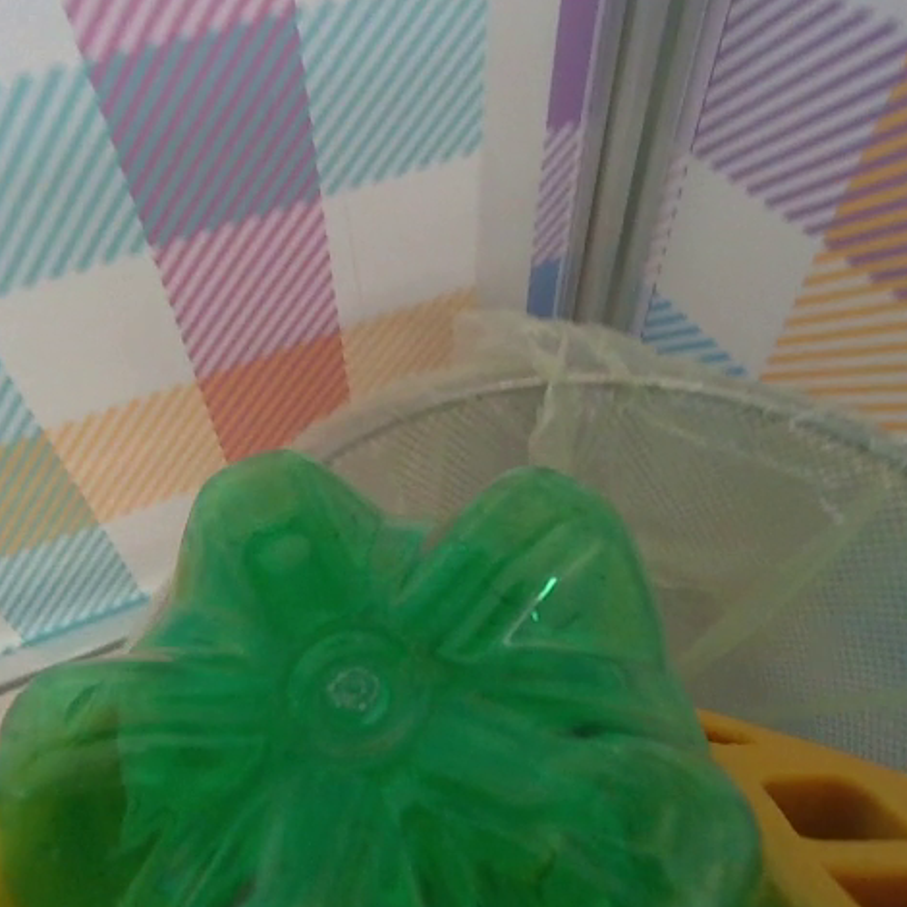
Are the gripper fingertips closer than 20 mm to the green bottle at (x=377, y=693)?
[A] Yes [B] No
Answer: B
